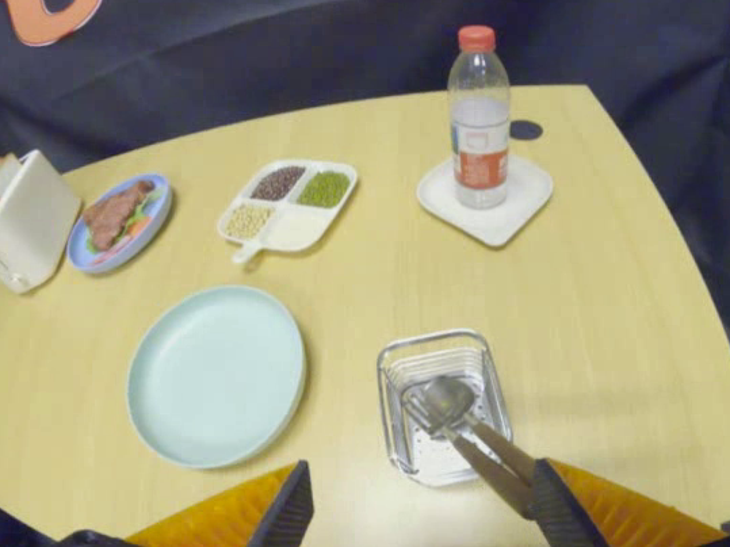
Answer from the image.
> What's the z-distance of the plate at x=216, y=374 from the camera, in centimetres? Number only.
41.0
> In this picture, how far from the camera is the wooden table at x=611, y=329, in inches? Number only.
13.7
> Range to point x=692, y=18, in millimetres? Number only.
491
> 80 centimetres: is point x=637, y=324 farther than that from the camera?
Nope
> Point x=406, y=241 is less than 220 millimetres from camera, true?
Nope
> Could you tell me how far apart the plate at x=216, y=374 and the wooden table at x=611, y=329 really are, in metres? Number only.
0.382
